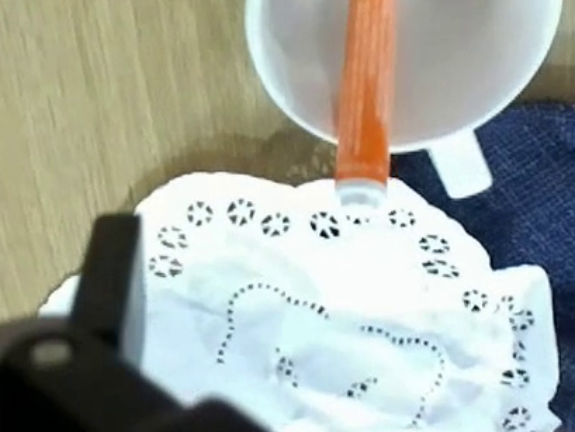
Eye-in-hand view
Question: camera to the marker longer than camera to the surface at [259, 154]? Answer yes or no.
Answer: No.

